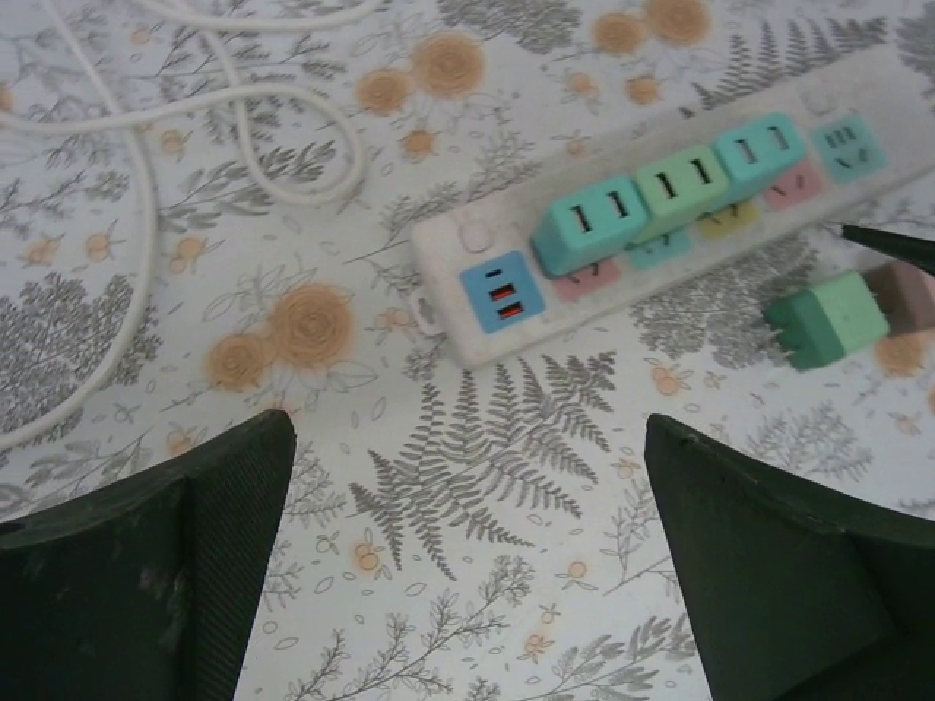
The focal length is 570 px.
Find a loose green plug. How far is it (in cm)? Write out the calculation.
Pixel: (821, 322)
Endpoints: (810, 286), (844, 357)
Size in pixels = √((844 - 810)² + (357 - 286)²) = 79 px
Actual size ≈ 4.1 cm
Depth = focal length · actual size / size in pixels = 570 · 4.1 / 79 = 29.6 cm
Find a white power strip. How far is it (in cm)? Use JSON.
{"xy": [441, 272], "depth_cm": 28.2}
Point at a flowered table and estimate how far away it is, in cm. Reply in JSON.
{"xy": [482, 468], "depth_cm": 29.9}
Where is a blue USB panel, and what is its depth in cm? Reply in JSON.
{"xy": [501, 292], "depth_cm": 28.5}
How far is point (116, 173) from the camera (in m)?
0.308
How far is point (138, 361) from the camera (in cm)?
29.4
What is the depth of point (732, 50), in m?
0.350
